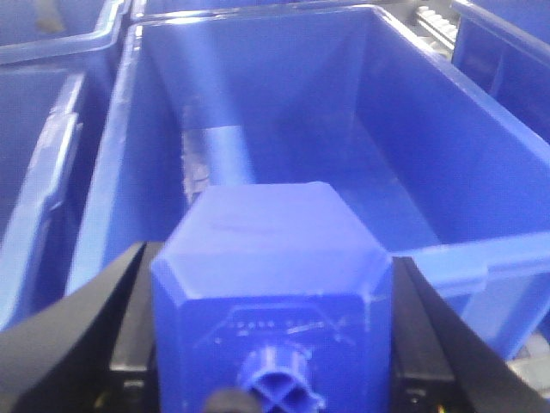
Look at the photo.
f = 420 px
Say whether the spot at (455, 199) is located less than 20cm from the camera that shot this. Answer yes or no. No
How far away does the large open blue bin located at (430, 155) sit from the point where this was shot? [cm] 48.2cm from the camera.
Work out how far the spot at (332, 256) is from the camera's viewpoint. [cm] Somewhere near 7.7cm.
